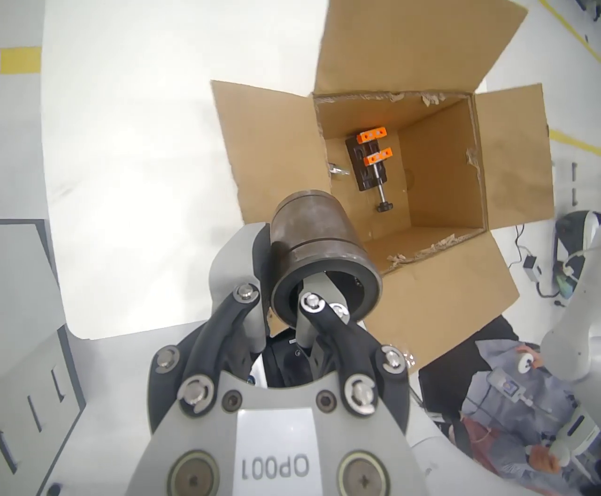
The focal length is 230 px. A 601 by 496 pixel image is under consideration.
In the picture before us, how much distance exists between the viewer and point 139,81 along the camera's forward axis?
12.52 inches

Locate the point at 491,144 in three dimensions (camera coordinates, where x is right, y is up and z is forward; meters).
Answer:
(0.341, 0.164, 0.349)

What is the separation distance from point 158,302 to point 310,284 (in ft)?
1.108

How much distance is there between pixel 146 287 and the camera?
34.6 cm

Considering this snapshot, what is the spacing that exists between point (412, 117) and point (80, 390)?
1400mm

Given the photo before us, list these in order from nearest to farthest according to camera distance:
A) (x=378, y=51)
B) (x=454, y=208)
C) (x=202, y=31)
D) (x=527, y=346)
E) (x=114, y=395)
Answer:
(x=378, y=51)
(x=202, y=31)
(x=454, y=208)
(x=527, y=346)
(x=114, y=395)

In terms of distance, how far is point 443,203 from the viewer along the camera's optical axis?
1.422 ft

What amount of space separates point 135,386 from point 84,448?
36.0 cm

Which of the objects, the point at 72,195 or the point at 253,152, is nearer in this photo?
the point at 253,152

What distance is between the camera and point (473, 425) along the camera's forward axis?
680 mm

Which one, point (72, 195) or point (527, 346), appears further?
point (527, 346)

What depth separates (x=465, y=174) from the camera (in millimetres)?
381

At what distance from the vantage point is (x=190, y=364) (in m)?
0.068

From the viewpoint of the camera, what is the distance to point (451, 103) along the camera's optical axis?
0.360 meters

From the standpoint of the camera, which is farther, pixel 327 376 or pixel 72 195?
pixel 72 195

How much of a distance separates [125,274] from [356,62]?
41.1 cm

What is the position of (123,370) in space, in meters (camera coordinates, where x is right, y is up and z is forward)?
(-0.663, -0.516, 0.880)

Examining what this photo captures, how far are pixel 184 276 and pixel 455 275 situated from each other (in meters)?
0.417

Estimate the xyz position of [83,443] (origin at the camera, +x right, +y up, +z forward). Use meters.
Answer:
(-0.855, -0.842, 0.844)

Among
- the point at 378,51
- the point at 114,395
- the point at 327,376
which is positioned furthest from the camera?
the point at 114,395

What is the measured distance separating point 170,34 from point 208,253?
0.349 meters

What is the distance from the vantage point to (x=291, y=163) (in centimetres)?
22.1

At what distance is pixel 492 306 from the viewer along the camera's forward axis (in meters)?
0.317
